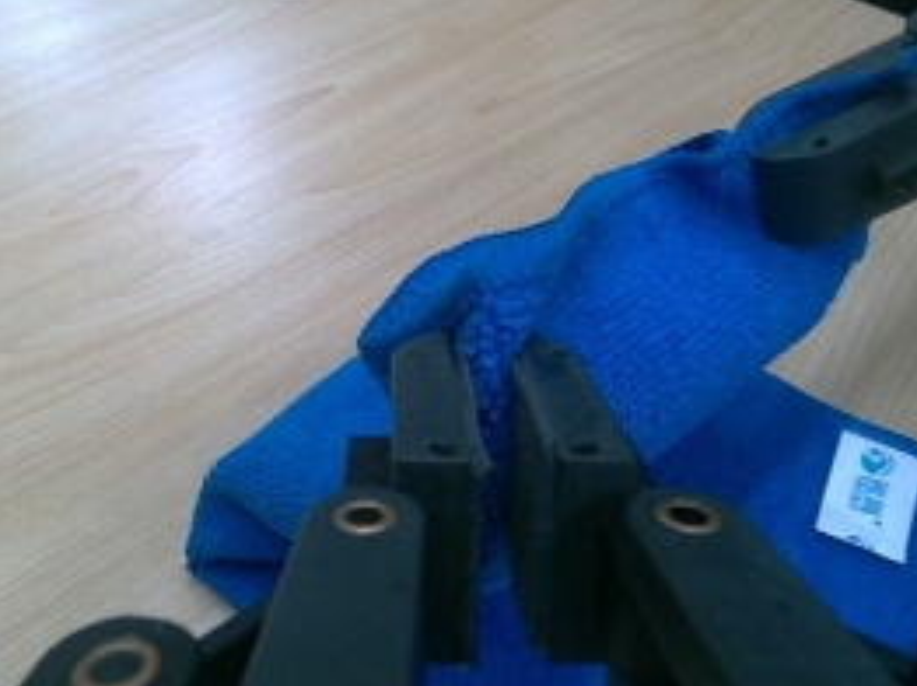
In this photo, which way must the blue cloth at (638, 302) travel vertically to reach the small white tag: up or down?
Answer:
down
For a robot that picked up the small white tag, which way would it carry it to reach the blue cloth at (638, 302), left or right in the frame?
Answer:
left
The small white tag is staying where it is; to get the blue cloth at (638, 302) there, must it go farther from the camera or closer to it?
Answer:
farther
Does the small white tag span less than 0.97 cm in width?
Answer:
no
